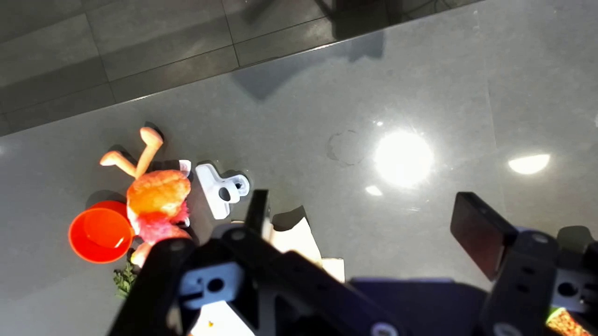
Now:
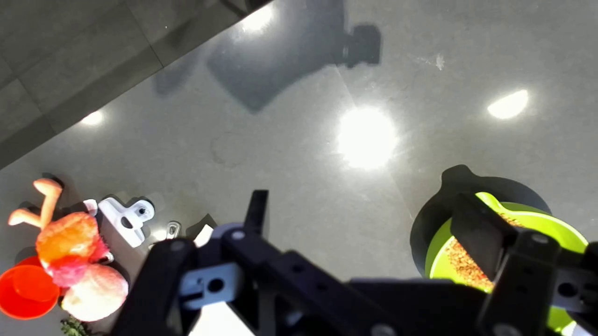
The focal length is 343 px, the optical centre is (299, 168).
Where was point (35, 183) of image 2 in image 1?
[141, 130]
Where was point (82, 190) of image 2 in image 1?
[181, 149]
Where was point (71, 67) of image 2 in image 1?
[141, 16]
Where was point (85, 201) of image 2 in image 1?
[180, 161]
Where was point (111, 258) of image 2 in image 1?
[187, 223]
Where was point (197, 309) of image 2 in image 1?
on the gripper
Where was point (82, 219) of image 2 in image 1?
[180, 179]
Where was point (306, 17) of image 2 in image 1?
[475, 38]
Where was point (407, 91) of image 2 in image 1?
[553, 138]
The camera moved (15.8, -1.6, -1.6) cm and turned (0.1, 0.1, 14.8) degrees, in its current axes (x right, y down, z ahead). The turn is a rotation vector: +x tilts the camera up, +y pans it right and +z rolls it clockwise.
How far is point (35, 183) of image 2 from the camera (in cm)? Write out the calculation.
Match in image 1: (141, 130)
Lens distortion: small
Without the rotation = (141, 130) rotated by (-0.1, -0.1, -14.8) degrees = (136, 172)
Disparity in x = 136 - 35 = 101 px
Pixels from centre = 136 - 299 = -163 px
Depth = (focal length * move right - pixels from centre * move ahead) / disparity = (343 * 15.8 - (-163) * (-1.6)) / 101 = (5419.4 - 260.8) / 101 = 5158.6 / 101 = 51.1 cm
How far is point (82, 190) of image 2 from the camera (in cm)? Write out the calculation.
Match in image 1: (181, 149)
Lens distortion: small
Without the rotation = (181, 149) rotated by (-0.1, -0.1, -14.8) degrees = (179, 180)
Disparity in x = 179 - 82 = 97 px
Pixels from centre = 179 - 299 = -120 px
Depth = (focal length * move right - pixels from centre * move ahead) / disparity = (343 * 15.8 - (-120) * (-1.6)) / 97 = (5419.4 - 192) / 97 = 5227.4 / 97 = 53.9 cm
